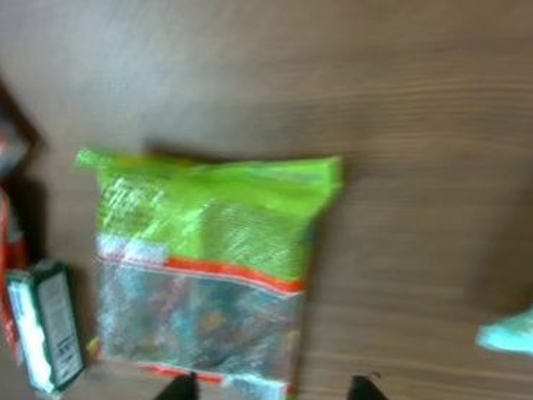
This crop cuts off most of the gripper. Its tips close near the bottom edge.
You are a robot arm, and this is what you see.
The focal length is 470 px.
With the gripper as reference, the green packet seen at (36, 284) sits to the left.
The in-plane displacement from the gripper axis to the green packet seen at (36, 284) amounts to 16.2 cm to the left and 9.9 cm down.
